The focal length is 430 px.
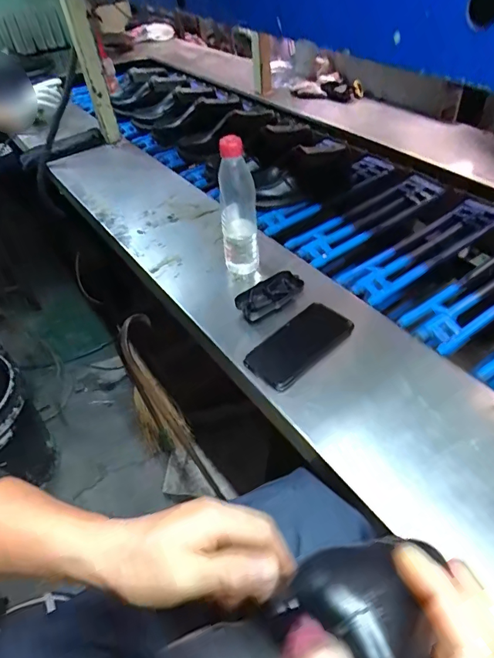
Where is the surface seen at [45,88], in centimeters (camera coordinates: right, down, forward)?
(-65.0, -77.5, 140.1)

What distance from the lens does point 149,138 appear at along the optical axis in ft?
4.438

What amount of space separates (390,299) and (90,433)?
115.5 centimetres

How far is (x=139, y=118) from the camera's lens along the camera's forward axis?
1.445m

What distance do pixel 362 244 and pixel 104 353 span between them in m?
1.117

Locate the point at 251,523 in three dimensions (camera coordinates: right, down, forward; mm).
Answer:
(3, 135, 302)

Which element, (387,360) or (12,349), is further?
(12,349)

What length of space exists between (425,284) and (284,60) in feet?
3.740

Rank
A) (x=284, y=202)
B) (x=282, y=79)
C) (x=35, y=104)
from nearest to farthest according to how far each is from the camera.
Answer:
(x=284, y=202)
(x=35, y=104)
(x=282, y=79)

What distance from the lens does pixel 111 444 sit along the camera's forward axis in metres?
1.477

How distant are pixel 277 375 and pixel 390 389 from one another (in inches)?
5.92

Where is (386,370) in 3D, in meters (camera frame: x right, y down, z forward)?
(0.193, 0.058, 0.601)

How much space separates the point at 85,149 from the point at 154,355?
67.1 cm

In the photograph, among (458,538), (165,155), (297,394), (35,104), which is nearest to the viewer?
(458,538)

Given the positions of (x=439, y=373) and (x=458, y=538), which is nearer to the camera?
(x=458, y=538)

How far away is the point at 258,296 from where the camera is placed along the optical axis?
70.3cm

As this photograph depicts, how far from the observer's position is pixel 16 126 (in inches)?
61.32

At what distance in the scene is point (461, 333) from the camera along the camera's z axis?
2.262ft

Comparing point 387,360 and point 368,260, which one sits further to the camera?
point 368,260

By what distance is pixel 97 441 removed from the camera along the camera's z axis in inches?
58.72

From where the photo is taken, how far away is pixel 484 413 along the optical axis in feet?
1.772

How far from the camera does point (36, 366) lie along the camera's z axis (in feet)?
5.367

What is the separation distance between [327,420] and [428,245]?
502 mm
